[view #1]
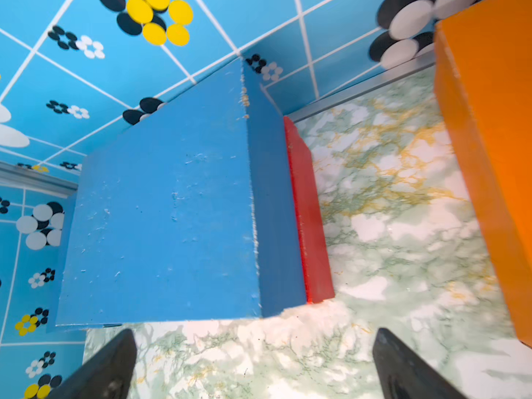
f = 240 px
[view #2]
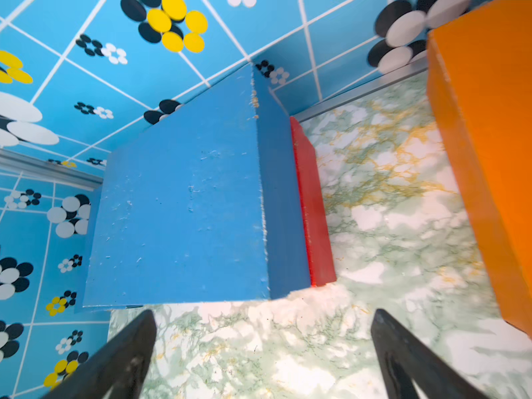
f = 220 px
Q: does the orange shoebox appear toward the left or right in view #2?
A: right
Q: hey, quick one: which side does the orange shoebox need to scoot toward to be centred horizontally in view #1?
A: left
